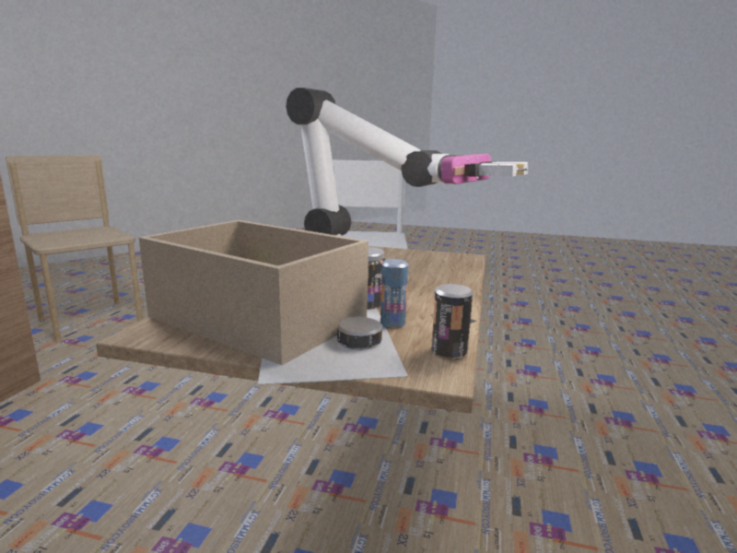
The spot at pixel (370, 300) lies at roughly 1.1 m from the camera.
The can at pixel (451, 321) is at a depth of 0.8 m.
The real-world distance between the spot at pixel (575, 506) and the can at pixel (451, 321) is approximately 0.9 m.
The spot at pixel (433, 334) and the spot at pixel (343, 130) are 0.6 m apart.
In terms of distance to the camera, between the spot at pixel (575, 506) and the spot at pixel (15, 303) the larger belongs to the spot at pixel (15, 303).
